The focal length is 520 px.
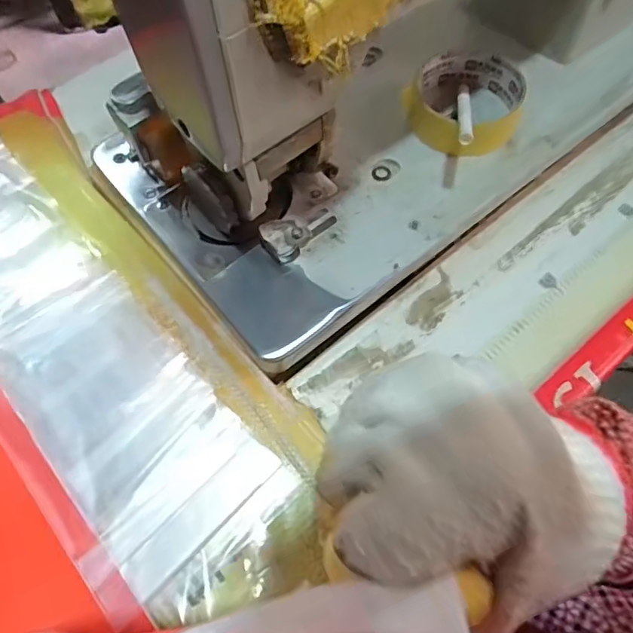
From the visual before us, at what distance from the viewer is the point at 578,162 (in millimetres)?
457

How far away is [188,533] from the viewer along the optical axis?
0.296 m

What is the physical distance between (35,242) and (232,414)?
0.670 feet

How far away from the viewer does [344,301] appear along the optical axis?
13.18 inches

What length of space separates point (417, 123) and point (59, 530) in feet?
1.171

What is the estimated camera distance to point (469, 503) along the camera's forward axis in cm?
14.4

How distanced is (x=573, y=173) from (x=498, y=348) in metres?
0.187

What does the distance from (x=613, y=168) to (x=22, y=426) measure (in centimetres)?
49.0

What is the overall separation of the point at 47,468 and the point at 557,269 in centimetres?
37.8

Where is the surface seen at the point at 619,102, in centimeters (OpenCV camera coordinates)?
(24.5, -17.3, 42.0)

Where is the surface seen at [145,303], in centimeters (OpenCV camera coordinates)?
(-11.8, -0.9, 35.7)

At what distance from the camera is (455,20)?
453 millimetres

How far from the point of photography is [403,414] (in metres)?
0.168

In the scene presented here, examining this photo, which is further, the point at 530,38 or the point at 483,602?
the point at 530,38

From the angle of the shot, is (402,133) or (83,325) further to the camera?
(402,133)

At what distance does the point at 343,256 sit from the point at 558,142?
0.624 ft

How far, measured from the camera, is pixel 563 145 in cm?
39.3

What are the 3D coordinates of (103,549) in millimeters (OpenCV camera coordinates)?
(-118, 129, 287)

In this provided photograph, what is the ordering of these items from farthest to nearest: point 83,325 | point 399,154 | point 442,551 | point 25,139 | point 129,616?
1. point 25,139
2. point 399,154
3. point 83,325
4. point 129,616
5. point 442,551

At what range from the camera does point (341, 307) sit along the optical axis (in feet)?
1.101

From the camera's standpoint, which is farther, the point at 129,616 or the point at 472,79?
the point at 472,79

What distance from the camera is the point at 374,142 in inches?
15.23

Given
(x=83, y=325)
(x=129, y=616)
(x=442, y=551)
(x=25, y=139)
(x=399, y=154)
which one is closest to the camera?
(x=442, y=551)
